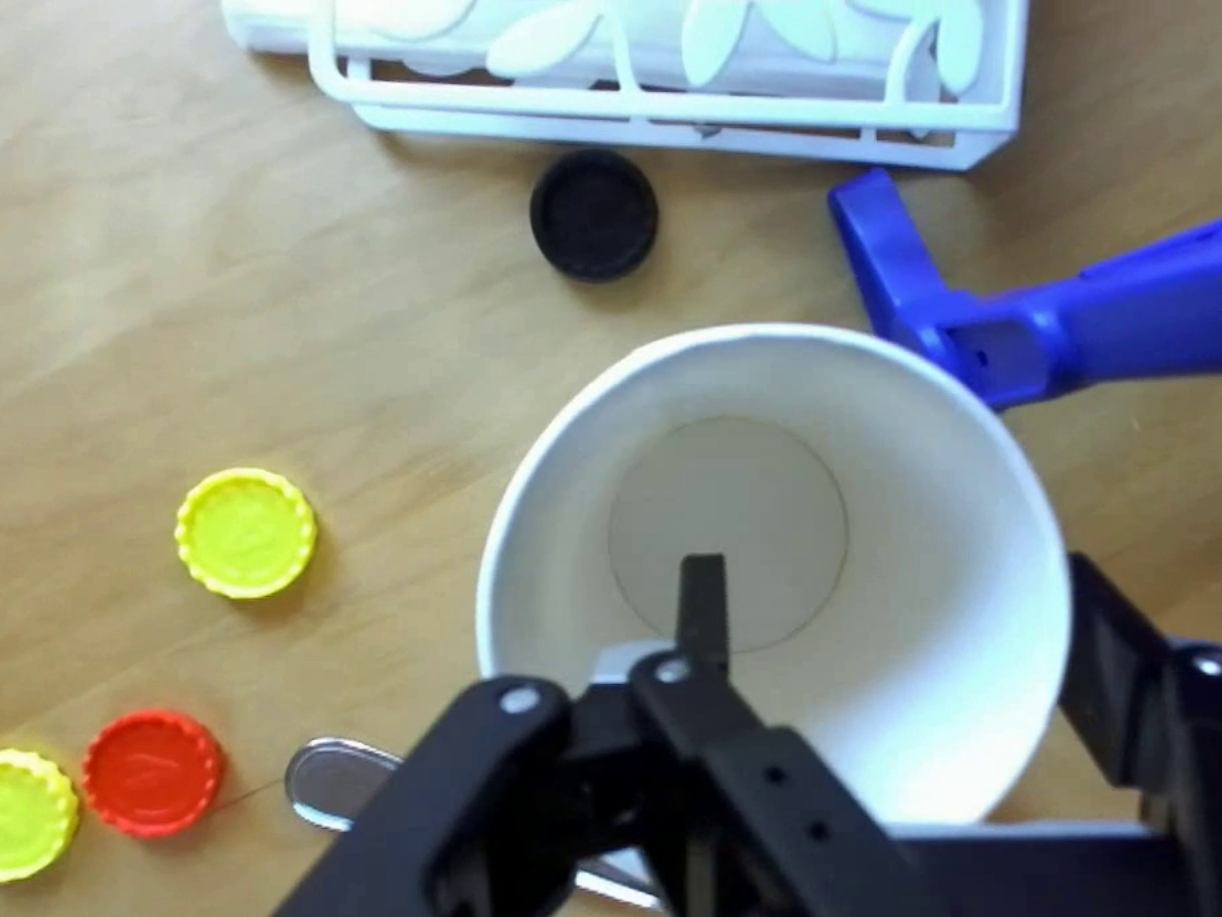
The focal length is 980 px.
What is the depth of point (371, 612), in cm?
25.1
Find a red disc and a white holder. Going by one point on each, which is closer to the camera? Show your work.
Red disc: pixel (152, 757), depth: about 24.4 cm
White holder: pixel (869, 81), depth: about 20.8 cm
Depths: 20.8 < 24.4
Closer to the camera: white holder
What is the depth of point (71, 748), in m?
0.25
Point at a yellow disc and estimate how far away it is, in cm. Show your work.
Location: (247, 517)
Edge pixels: (175, 533), (315, 533)
Size in the image = 315 - 175 = 140 px
Physical size: about 3.3 cm
Depth = focal length * physical size / size in the image = 980 * 3.3 / 140 = 23.1 cm
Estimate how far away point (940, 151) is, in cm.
24.1
